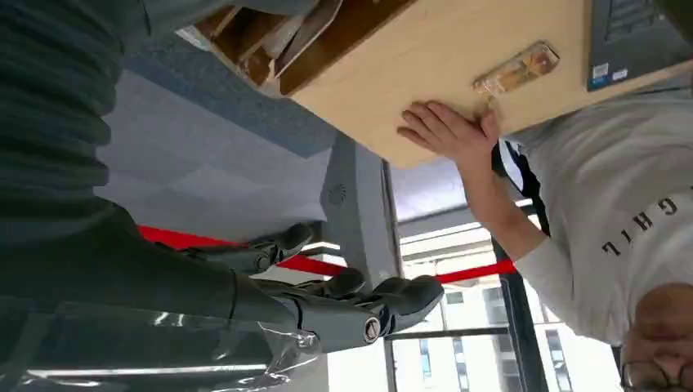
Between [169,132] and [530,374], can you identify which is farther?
[530,374]

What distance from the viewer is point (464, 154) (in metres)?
0.592

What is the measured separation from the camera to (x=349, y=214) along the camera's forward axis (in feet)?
4.556

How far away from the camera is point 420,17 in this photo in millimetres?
371

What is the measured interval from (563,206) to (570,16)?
547mm

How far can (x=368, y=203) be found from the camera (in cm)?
144.1

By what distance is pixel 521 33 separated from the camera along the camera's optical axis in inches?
15.83

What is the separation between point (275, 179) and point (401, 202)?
1.166m

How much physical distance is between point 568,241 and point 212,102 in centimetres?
150.8

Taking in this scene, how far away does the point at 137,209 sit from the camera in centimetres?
278.6

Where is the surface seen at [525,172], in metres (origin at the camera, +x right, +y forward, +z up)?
(0.567, 1.119, 0.083)

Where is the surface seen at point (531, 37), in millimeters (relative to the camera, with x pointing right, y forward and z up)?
(215, 409, 189)

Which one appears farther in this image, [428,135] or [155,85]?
[155,85]

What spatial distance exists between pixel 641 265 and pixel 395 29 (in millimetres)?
683

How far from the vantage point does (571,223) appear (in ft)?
2.584

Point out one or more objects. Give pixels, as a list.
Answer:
- pale card [308, 24]
- organizer [262, 33]

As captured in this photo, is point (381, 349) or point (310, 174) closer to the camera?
point (310, 174)

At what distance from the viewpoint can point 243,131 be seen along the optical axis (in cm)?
188.1
